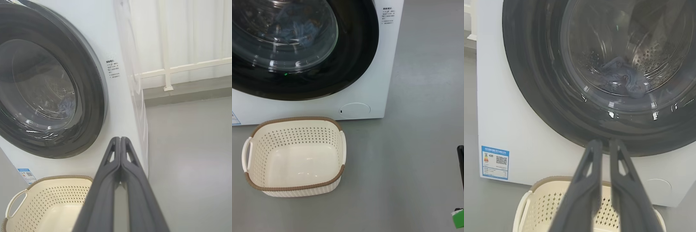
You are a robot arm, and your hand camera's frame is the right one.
What's the distance to the spot at pixel column 482, row 66 from the camera position?
=> Maybe 492 mm.
Camera distance of the spot at pixel column 570, row 34?
=> The spot at pixel column 570, row 34 sits about 453 mm away.
What is the range offset of the spot at pixel column 477, row 182 behind the spot at pixel column 547, row 24?
=> Roughly 234 mm.
Quick one: depth of the door at column 538, row 59?
=> I'd estimate 451 mm.
Judging from the image, how far is the spot at pixel column 547, row 24 from the door at column 538, row 59?
=> Just about 65 mm.
If I'm looking through this camera, how far away is the spot at pixel column 485, row 82?
=> The camera is 508 mm from the spot at pixel column 485, row 82.
